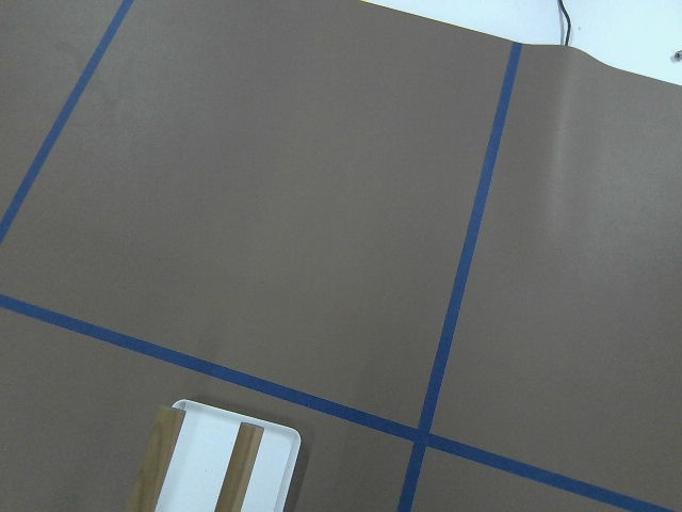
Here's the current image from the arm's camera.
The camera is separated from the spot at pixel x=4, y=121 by 47 cm.
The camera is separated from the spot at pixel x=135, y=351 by 41 cm.
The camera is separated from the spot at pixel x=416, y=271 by 43 cm.
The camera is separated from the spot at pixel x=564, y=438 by 40 cm.
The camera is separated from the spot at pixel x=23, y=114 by 47 cm.
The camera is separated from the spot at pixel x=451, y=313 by 42 cm.
